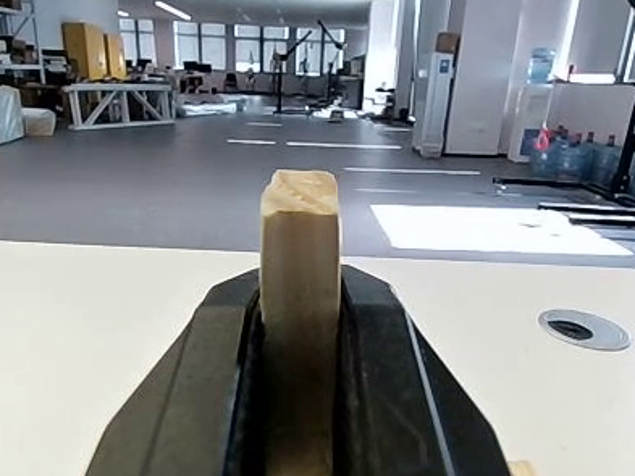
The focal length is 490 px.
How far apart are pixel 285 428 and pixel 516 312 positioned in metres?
0.350

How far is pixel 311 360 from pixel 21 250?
1.513 ft

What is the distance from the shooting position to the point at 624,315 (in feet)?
1.276

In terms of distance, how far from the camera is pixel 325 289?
73 millimetres

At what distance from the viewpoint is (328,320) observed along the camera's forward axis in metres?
0.074

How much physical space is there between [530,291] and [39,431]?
0.372m

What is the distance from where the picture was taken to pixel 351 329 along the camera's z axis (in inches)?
2.83

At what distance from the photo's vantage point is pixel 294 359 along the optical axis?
7.4 cm

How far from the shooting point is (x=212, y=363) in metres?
0.066

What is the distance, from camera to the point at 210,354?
6.8 centimetres

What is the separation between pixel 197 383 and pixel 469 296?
0.374 metres

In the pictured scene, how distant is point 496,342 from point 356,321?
0.978 ft

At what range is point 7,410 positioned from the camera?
9.80 inches

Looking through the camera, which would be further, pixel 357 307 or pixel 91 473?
pixel 357 307

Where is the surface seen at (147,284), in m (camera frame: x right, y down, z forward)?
(-0.138, 0.038, 0.396)

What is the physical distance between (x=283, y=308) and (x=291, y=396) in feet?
0.046

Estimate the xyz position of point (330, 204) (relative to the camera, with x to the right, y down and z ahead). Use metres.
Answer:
(0.002, -0.005, 0.074)

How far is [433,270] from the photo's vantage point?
0.458m

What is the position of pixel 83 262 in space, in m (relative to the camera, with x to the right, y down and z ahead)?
(-0.207, 0.022, 0.432)
